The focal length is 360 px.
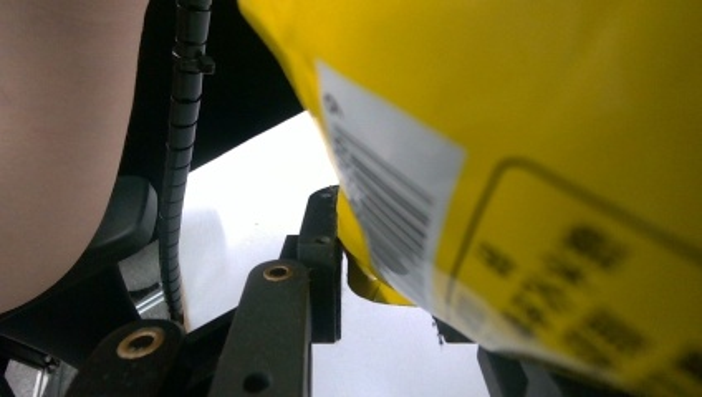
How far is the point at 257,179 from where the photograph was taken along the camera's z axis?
0.34 m

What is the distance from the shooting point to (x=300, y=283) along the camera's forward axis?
0.07m

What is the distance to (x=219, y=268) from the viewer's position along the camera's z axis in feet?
0.92

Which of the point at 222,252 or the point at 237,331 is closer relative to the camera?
the point at 237,331

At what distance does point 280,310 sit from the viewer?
0.205ft

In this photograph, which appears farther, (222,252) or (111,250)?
(222,252)

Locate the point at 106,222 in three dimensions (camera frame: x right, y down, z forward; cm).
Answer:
(-17.1, 1.7, 25.0)

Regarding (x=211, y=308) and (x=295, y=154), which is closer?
(x=211, y=308)

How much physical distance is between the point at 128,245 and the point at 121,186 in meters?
0.06

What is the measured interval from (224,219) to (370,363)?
18.8 cm

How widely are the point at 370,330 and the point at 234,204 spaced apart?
7.20 inches

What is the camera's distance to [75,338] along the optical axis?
0.28 m

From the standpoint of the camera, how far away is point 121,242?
0.24 m

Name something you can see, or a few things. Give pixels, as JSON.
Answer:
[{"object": "yellow bag", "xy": [530, 166]}, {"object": "barcode label", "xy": [389, 191]}]

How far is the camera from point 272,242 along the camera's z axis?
0.926ft

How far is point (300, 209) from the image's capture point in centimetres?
29.9

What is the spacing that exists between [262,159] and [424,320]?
9.19 inches

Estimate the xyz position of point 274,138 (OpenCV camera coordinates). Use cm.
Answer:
(-8.2, -6.4, 38.6)
